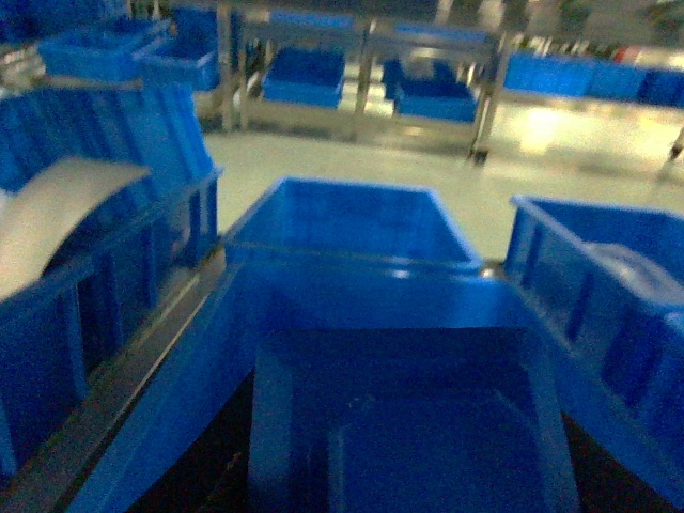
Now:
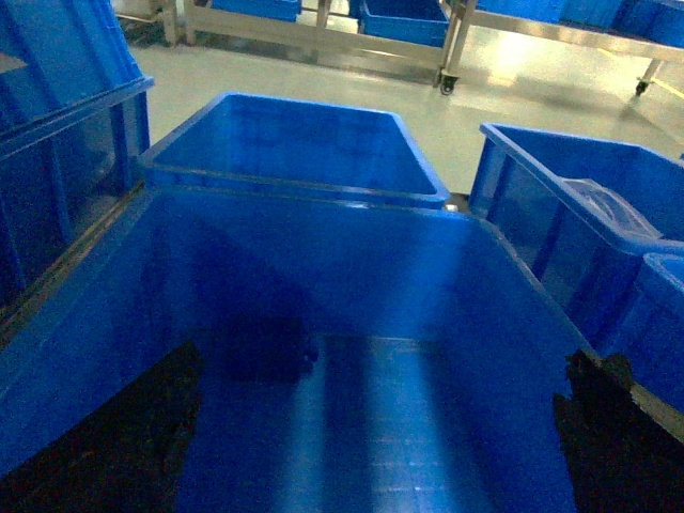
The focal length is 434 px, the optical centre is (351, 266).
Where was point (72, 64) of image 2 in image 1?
[166, 163]
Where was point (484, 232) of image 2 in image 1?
[515, 296]
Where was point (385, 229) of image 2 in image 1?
[427, 294]
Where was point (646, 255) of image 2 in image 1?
[668, 316]
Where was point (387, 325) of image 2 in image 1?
hidden
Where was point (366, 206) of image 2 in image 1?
[410, 275]
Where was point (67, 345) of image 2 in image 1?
[186, 386]
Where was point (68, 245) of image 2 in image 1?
[153, 310]
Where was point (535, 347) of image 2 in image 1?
[564, 396]
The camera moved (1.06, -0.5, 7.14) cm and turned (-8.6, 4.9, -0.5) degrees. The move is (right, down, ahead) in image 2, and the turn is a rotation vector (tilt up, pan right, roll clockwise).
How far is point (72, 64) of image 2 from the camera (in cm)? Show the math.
Match in image 1: (166, 163)
Lens distortion: small
Corrected for the turn = (166, 163) rotated by (8.6, -4.9, 0.5) degrees = (111, 83)
Disparity in x = 111 − 72 = 39 px
Pixels from centre = 111 − 351 = -240 px
Depth = (focal length × move right − pixels from centre × move ahead) / disparity = (434 × 1.06 − (-240) × 7.14) / 39 = (460.04 − (-1713.6)) / 39 = 2173.64 / 39 = 55.7 cm
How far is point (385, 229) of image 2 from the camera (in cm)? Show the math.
Match in image 1: (427, 294)
Lens distortion: small
Corrected for the turn = (427, 294) rotated by (8.6, -4.9, 0.5) degrees = (389, 229)
Disparity in x = 389 − 385 = 4 px, too small to triangulate
Depth by eye ≈ 42.5 cm
